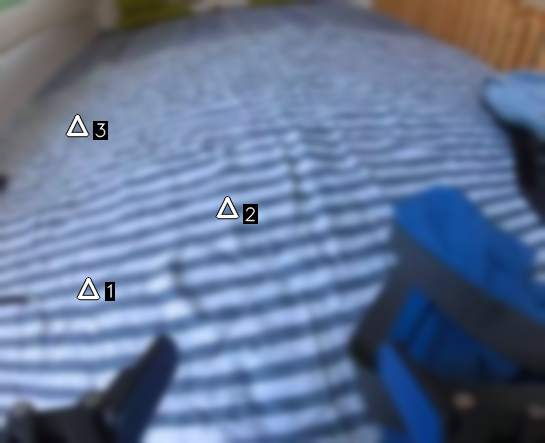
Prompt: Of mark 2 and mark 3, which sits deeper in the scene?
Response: mark 3

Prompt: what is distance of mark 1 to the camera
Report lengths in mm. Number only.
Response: 191

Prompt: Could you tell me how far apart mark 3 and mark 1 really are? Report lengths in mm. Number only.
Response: 326

